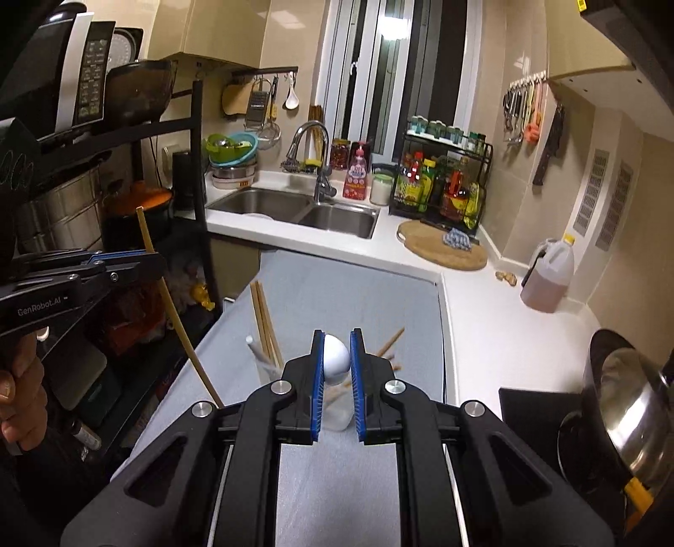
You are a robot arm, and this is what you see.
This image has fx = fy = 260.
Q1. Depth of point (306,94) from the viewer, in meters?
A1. 1.033 meters

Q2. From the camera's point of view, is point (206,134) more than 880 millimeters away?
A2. yes

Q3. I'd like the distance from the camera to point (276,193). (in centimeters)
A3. 121.5 centimeters

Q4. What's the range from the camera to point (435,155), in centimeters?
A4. 102.5 centimeters

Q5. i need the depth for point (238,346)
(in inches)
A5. 19.3 inches

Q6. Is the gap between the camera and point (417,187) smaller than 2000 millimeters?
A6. yes

